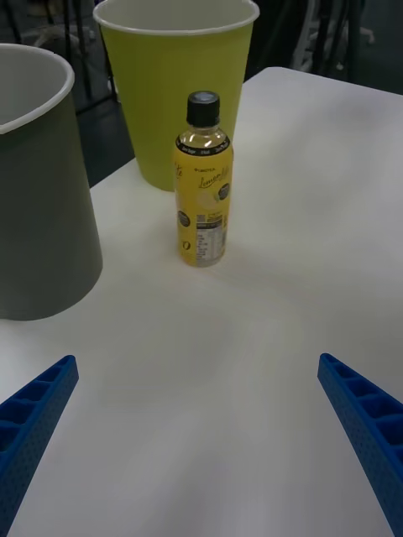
To fit around the bottle, the fingers should spread 5.9 centimetres.
In the comparison between the bottle and the green bin @ [175, 80], the closer to the camera is the bottle.
From the viewpoint of this photo, the gray bin @ [39, 185] is 26.6 centimetres away.
